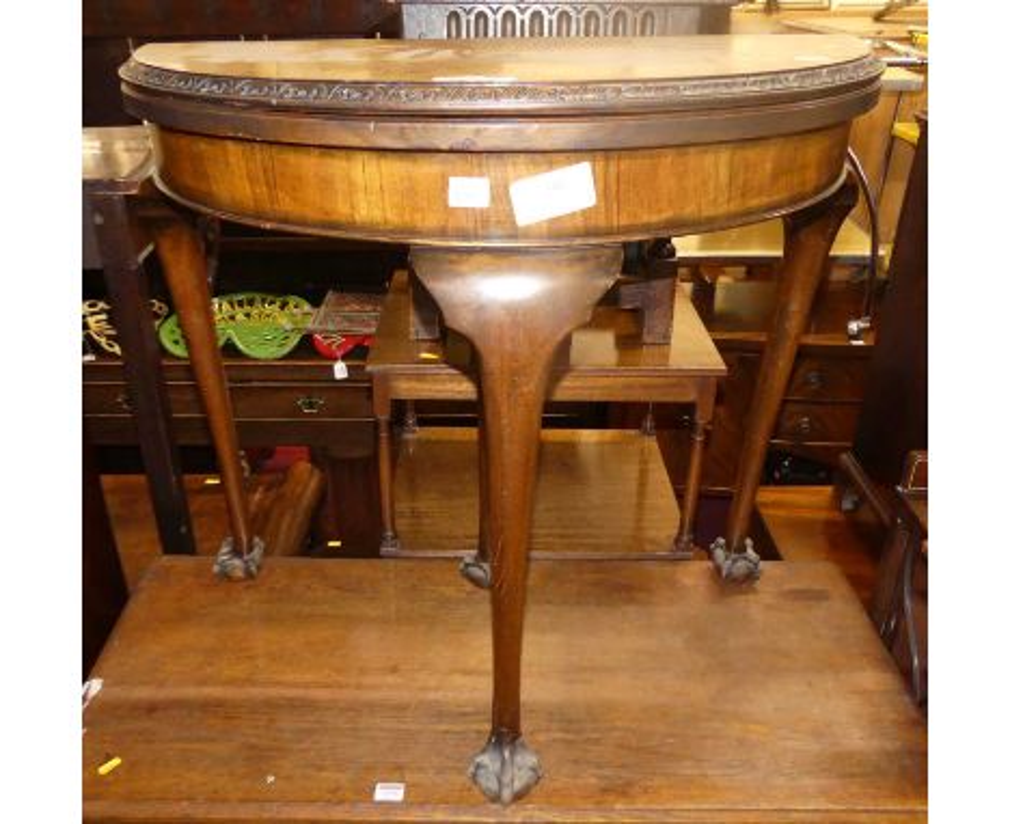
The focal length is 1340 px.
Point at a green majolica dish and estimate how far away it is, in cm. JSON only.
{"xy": [249, 324], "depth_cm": 227.1}
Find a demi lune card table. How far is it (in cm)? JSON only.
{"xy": [510, 216], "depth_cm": 123.0}
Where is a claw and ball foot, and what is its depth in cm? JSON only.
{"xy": [506, 768], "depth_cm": 147.3}
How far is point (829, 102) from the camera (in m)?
1.276
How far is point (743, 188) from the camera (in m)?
1.273
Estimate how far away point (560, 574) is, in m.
1.772
